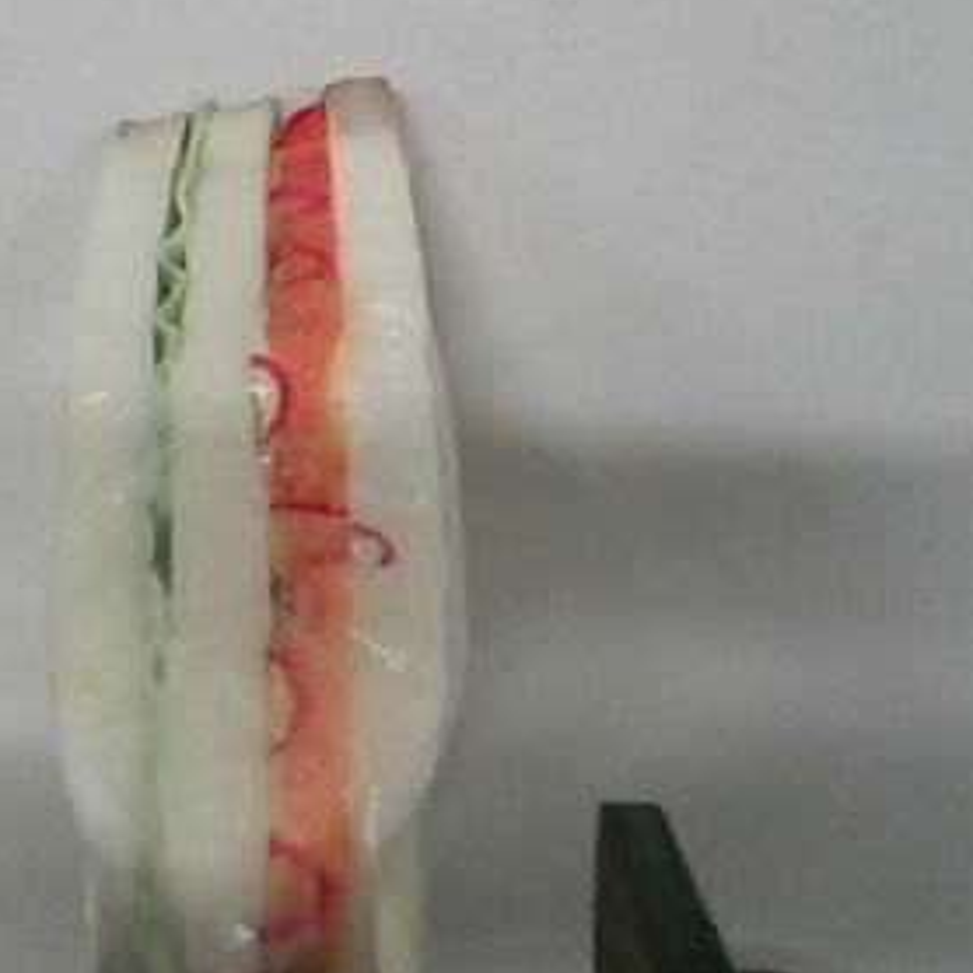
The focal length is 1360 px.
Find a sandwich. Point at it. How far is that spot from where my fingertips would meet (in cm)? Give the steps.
Where the fingertips would meet: pixel (290, 845), depth ≈ 16.3 cm
Sandwich: pixel (243, 642), depth ≈ 16.5 cm
Forward = object depth − fingertip depth = 16.5 − 16.3 = 0.2 cm
Right of the fingertips ≈ -0.6 cm
Down from the fingertips ≈ -2.4 cm
Total distance = √(forward² + right² + down²) = √(0.2² + (-0.6)² + (-2.4)²) = 2.5 cm
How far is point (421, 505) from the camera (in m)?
0.178
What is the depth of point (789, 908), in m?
0.249
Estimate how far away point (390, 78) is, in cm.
22.6
